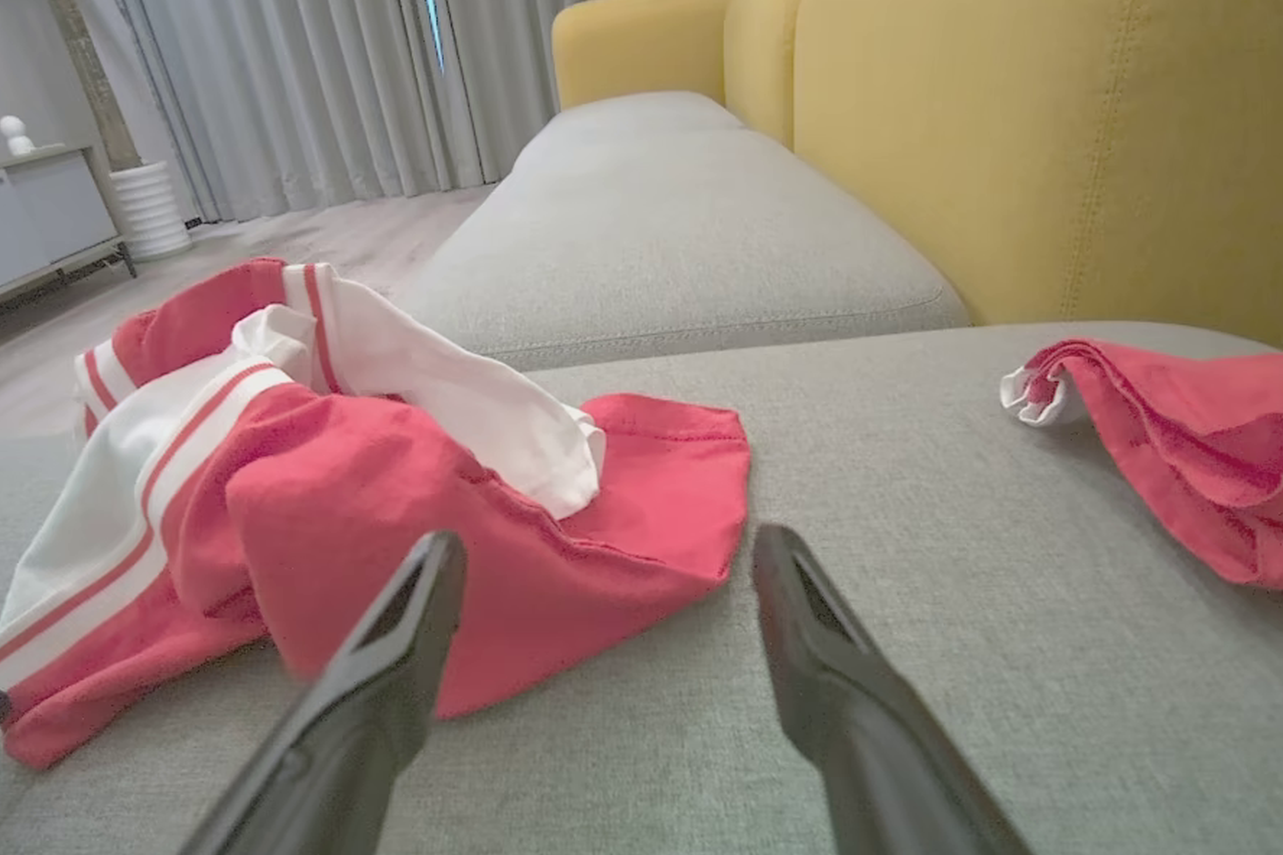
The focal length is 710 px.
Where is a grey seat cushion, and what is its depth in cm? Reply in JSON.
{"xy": [658, 243], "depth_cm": 68.5}
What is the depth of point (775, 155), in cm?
107.6
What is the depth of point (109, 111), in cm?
281.9
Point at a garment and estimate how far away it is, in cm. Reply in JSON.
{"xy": [304, 433], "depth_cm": 18.2}
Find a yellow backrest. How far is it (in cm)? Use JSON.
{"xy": [1165, 113], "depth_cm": 44.1}
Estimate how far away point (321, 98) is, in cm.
338.4
